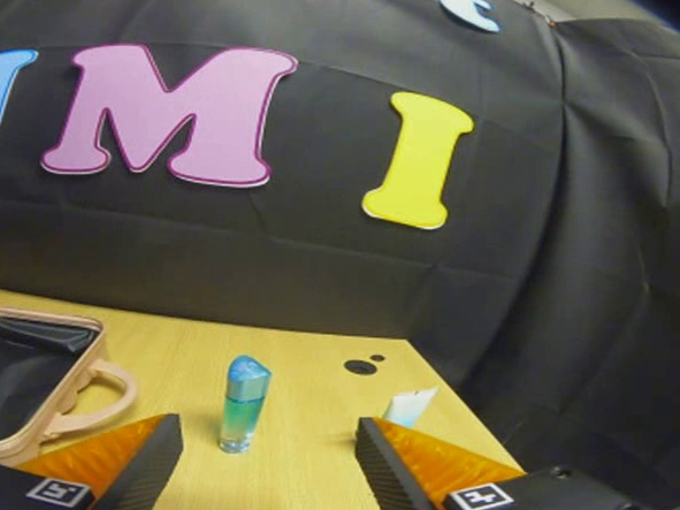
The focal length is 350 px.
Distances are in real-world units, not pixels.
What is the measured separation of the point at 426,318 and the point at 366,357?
0.572 ft

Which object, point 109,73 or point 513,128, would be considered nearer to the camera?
point 109,73

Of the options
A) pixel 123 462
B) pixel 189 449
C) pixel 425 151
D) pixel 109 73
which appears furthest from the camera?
pixel 425 151

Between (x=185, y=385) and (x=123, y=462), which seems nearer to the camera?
(x=123, y=462)

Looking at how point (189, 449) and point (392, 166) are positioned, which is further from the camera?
point (392, 166)

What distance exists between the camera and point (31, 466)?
0.169ft

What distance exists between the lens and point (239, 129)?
18.38 inches

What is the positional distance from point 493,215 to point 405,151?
9.28 inches

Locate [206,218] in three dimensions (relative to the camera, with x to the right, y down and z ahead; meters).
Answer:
(-0.200, -0.068, 0.506)

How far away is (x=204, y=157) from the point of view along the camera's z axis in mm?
467

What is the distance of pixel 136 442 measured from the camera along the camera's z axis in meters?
0.092

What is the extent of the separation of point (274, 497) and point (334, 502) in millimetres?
58

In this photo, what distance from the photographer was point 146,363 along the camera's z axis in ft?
1.310

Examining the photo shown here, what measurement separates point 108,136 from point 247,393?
45.9 centimetres

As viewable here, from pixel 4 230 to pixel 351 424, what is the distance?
2.264 ft

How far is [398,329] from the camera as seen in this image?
67.8cm

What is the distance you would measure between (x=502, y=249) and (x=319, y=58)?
0.531m

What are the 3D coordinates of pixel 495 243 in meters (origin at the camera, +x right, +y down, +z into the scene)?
(0.325, -0.039, 0.662)

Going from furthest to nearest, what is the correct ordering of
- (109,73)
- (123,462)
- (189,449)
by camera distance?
(109,73) > (189,449) > (123,462)

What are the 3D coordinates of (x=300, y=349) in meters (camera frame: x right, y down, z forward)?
(-0.063, 0.177, 0.559)

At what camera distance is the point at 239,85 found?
441 mm

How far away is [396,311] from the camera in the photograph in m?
0.658

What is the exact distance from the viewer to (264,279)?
570mm
